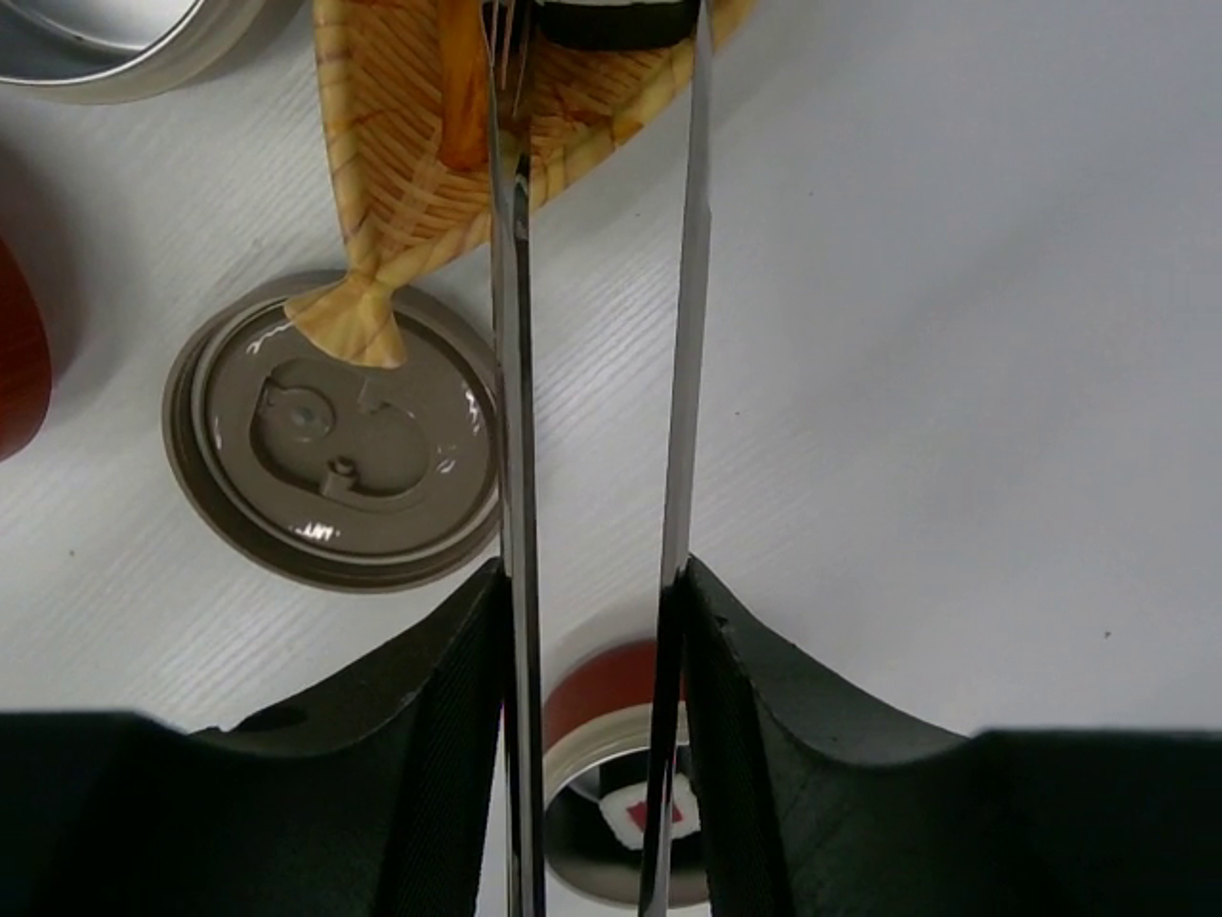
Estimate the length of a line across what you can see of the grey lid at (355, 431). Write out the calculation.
Physical size ≈ 10.6 cm
Edge pixels: (167, 436), (491, 428)
Apparent size = √((491 − 167)² + (436 − 428)²) = 324 px
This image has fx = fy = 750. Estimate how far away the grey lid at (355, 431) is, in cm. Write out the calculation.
Distance from the camera = focal length × physical size / apparent size = 750 × 10.6 / 324 = 24.5 cm
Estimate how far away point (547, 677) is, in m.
0.325
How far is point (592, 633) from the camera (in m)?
0.315
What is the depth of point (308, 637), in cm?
30.9
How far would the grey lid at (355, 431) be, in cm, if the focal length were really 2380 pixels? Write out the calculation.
Distance from the camera = focal length × physical size / apparent size = 2380 × 10.6 / 324 = 77.9 cm
